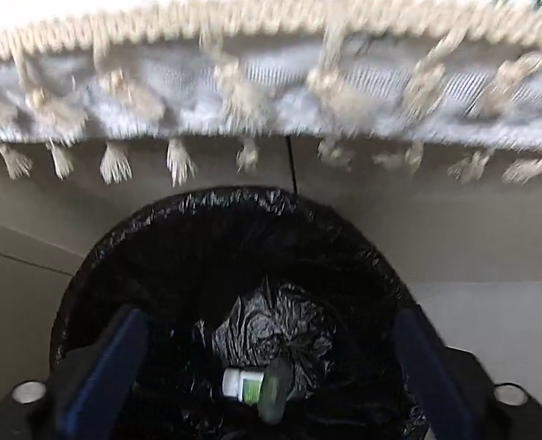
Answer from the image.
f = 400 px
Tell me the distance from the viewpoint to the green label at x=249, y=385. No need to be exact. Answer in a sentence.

The green label at x=249, y=385 sits 0.46 m from the camera.

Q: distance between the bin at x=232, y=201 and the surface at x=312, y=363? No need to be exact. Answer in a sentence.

Between the bin at x=232, y=201 and the surface at x=312, y=363, the distance is 0.28 m.

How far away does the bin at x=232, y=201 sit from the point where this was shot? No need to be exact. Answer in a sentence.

The bin at x=232, y=201 has a depth from the camera of 0.28 m.

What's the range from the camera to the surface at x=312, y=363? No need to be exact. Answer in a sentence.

From the lens, the surface at x=312, y=363 is about 0.47 m away.

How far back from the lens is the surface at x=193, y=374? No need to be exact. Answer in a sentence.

The scene depth at the surface at x=193, y=374 is 0.44 m.

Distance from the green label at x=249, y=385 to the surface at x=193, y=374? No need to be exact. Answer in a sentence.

The distance separating the surface at x=193, y=374 and the green label at x=249, y=385 is roughly 0.07 m.

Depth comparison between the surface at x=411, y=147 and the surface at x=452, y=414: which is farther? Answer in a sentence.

Depth comparison of the surface at x=411, y=147 and the surface at x=452, y=414: the farther is the surface at x=411, y=147.

